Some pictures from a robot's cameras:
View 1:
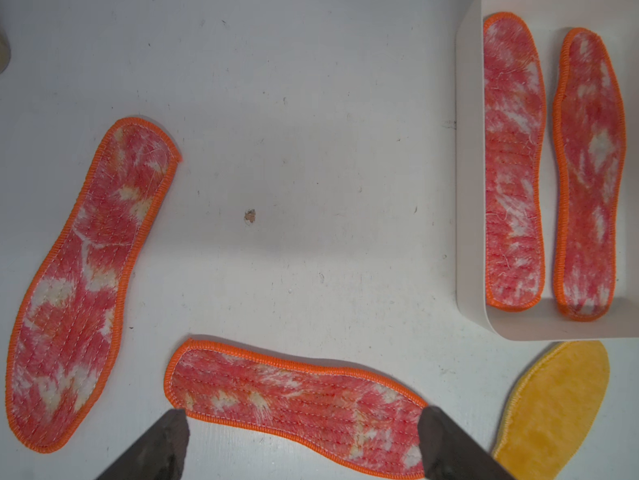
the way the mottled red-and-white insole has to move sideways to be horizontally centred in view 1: right.
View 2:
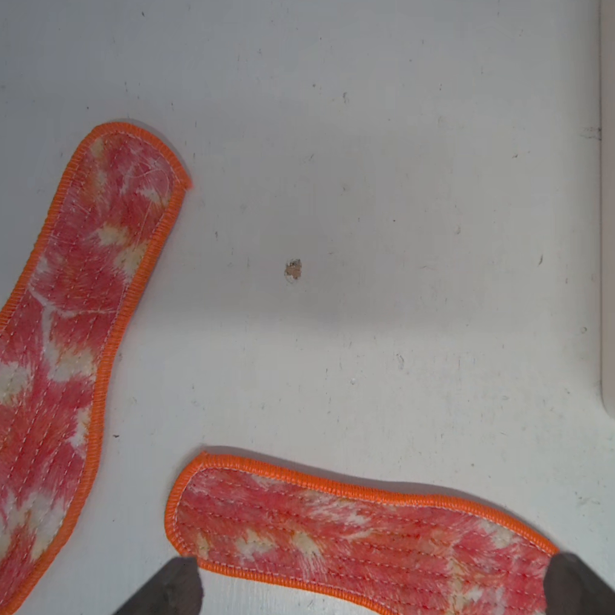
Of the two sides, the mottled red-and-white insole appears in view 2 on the left.
